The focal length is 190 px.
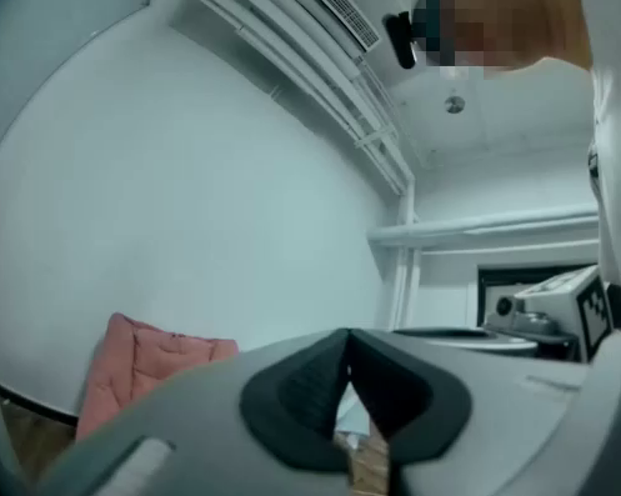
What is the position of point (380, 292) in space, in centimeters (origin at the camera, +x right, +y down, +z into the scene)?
(92.5, 61.5, 236.2)

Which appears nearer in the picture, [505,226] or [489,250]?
[505,226]

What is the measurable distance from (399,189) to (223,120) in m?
2.08

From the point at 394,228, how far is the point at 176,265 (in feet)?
6.51

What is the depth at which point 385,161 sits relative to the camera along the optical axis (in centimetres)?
186.3

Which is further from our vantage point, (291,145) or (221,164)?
(291,145)

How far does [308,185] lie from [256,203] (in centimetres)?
53.4

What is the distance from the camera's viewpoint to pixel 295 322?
1.56 m

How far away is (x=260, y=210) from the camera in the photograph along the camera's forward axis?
1.40m

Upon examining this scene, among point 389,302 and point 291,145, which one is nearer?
point 291,145

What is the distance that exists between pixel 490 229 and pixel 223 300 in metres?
2.31

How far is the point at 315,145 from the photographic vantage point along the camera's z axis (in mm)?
1723

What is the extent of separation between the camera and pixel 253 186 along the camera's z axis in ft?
4.45

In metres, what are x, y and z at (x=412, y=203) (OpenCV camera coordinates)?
(1.153, -0.512, 1.886)

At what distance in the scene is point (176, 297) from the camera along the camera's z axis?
1041mm

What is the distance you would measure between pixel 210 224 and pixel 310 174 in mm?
982

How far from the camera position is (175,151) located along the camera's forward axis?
1.02 meters

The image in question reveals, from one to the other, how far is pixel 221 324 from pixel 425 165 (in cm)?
275.5

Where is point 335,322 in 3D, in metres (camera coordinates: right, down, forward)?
(0.242, 0.772, 1.842)

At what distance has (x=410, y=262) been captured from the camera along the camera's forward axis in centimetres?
208.1

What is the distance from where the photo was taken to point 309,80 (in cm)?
123.0
